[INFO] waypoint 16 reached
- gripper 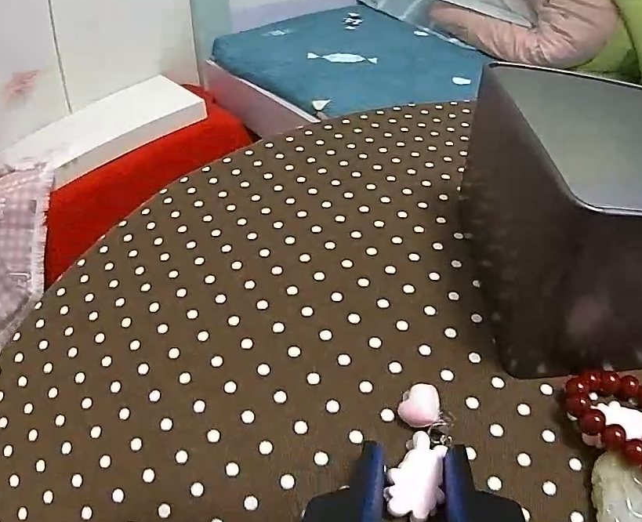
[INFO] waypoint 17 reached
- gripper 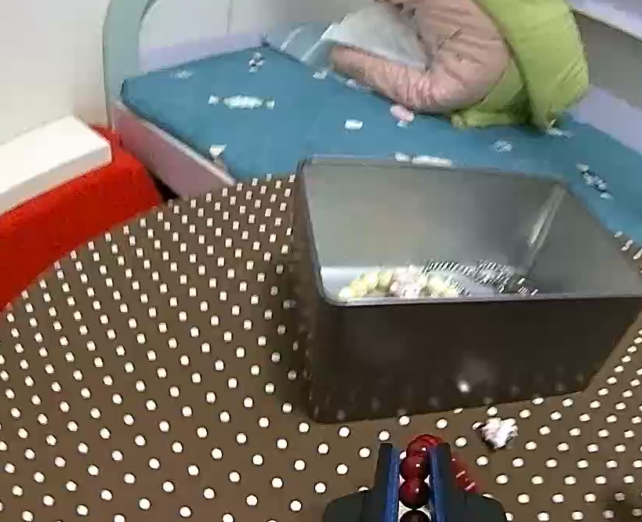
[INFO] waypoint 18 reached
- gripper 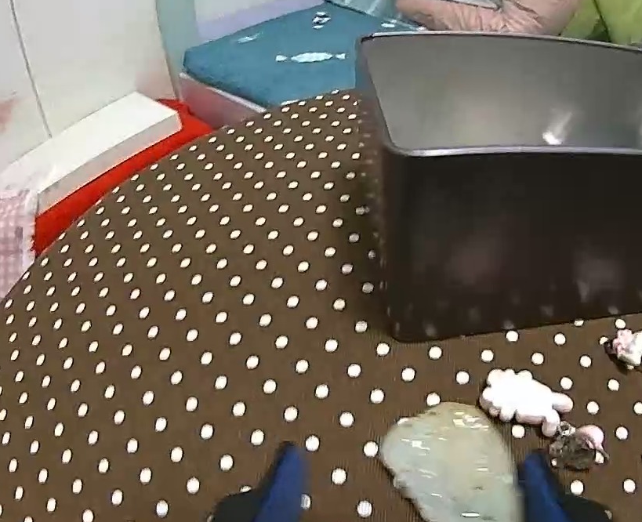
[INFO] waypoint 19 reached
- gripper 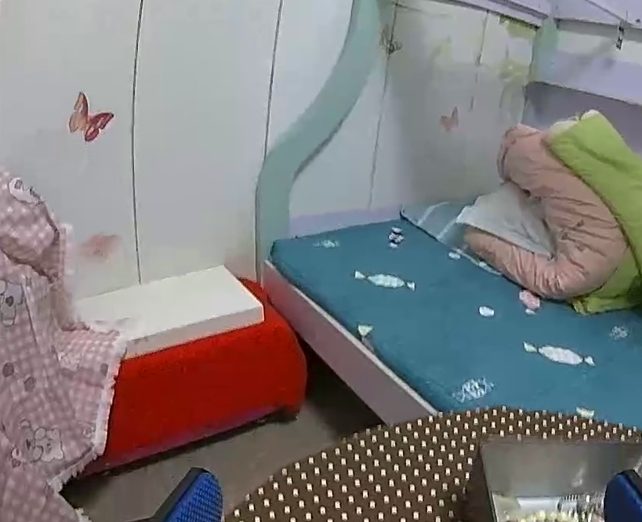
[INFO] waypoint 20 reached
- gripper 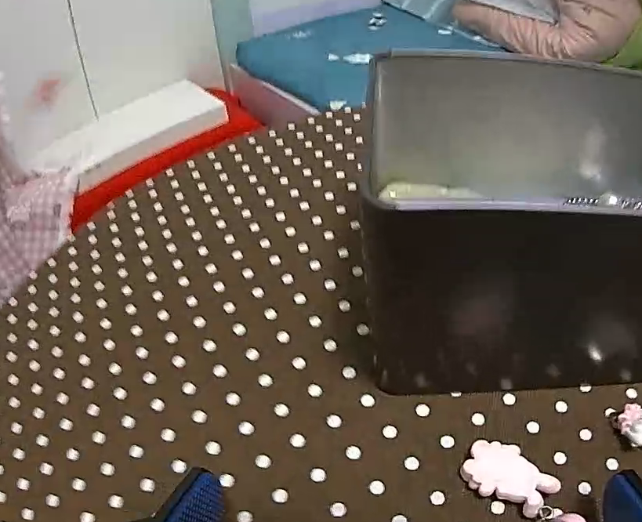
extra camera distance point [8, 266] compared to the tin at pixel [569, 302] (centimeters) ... 68.6
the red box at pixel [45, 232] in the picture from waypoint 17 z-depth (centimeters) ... 95.6
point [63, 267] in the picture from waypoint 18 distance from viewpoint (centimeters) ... 20.0
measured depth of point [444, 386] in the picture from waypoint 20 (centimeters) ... 13.1
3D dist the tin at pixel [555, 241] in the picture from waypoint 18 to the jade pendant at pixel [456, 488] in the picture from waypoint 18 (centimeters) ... 7.1
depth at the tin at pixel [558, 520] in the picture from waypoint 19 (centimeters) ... 28.3
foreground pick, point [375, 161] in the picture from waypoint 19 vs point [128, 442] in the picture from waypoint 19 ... point [128, 442] in the picture from waypoint 19
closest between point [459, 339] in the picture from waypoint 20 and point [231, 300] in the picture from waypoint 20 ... point [459, 339] in the picture from waypoint 20
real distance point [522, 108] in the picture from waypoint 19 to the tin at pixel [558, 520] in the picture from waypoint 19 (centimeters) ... 188.7
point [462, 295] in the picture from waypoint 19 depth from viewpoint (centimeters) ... 124.2
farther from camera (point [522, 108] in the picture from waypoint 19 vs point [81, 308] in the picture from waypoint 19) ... point [522, 108] in the picture from waypoint 19
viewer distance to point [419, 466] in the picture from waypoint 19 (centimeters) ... 34.9
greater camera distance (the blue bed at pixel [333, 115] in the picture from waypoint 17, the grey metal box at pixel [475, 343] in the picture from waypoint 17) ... blue bed
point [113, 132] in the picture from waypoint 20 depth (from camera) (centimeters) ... 107.0
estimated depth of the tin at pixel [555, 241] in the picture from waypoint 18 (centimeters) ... 12.0
